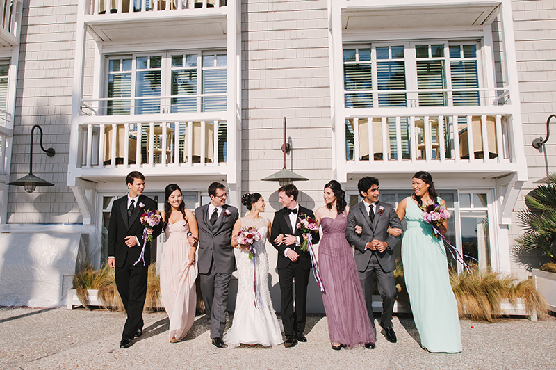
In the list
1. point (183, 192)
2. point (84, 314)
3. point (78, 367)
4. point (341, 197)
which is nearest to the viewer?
point (78, 367)

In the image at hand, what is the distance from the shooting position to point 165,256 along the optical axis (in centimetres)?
525

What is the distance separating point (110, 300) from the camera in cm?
675

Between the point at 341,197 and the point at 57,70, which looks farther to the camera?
the point at 57,70

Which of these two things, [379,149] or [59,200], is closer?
[379,149]

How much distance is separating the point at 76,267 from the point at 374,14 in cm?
785

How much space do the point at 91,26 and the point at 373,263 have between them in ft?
24.8

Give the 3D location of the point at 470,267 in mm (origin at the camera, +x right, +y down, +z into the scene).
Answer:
(3601, 1543, 6902)

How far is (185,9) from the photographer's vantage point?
7.76 meters

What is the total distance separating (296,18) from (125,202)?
5.67m

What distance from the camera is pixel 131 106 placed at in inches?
328

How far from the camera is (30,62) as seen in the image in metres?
8.83

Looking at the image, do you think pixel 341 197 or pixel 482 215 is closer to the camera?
pixel 341 197

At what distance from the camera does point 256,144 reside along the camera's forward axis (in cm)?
799

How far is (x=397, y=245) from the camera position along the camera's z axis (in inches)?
297

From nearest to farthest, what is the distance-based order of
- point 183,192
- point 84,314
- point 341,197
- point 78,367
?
1. point 78,367
2. point 341,197
3. point 84,314
4. point 183,192

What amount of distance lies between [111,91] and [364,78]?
230 inches

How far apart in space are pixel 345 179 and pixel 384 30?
3.67 meters

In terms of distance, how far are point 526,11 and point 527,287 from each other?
232 inches

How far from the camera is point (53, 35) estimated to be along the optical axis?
29.0 ft

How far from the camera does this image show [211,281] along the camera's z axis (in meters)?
5.15

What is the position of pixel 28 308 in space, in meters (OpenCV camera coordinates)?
(-4.77, 2.36, 7.04)

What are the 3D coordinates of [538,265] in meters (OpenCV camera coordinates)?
(5.20, 1.60, 7.36)
